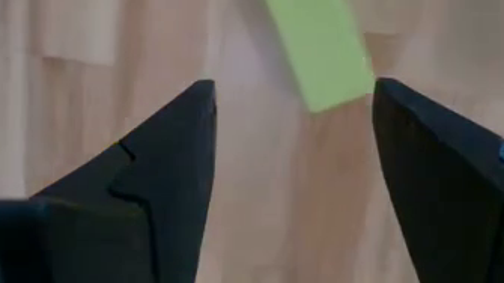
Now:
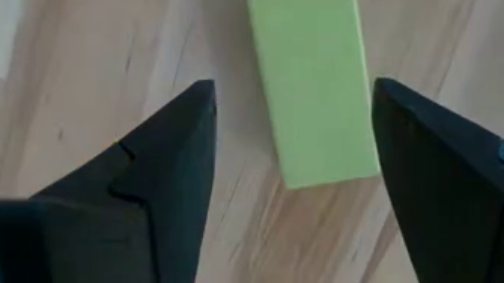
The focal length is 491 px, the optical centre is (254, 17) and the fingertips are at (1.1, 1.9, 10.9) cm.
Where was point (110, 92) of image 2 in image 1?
[181, 65]
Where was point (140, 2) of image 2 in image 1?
out of view
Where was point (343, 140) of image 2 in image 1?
[343, 70]
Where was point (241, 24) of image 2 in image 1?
[259, 2]
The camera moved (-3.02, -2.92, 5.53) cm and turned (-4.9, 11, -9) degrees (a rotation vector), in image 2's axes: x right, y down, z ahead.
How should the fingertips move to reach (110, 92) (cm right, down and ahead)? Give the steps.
Same point in image 1: (181, 65)
Lens distortion: small
With the camera's turn undone = (181, 65) rotated by (4.9, -11, 9) degrees = (78, 4)
Shift in y = 4 − 92 = -88 px
Pixels from centre = 4 − 17 = -13 px
Depth = (focal length × move down − pixels from centre × move ahead) / shift = (491 × (-2.92) − (-13) × 5.53) / (-88) = (-1433.72 − (-71.89)) / (-88) = -1361.83 / (-88) = 15.5 cm
Right of the camera = (x − centre x) × depth / focal length = (110 − 254) × 15.5 / 491 = -4.5 cm
Down from the camera = (y − centre y) × depth / focal length = (92 − 17) × 15.5 / 491 = 2.4 cm
Offset = (right, down, depth) − fingertips = (-4.5, 2.4, 15.5) − (1.1, 1.9, 10.9) = (-5.6, 0.5, 4.6) cm
Would closing now pinch that exact spot? no
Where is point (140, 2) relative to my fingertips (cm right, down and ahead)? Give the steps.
Same point in image 1: out of view, so can't triangulate
Depth ≈ 14.7 cm
Right of the camera = (x − centre x) × depth / focal length = (140 − 254) × 14.7 / 491 = -3.4 cm
Down from the camera = (y − centre y) × depth / focal length = (2 − 17) × 14.7 / 491 = -0.4 cm
Offset = (right, down, depth) − fingertips = (-3.4, -0.4, 14.7) − (1.1, 1.9, 10.9) = (-4.5, -2.3, 3.8) cm
Would closing now pinch that exact spot? no
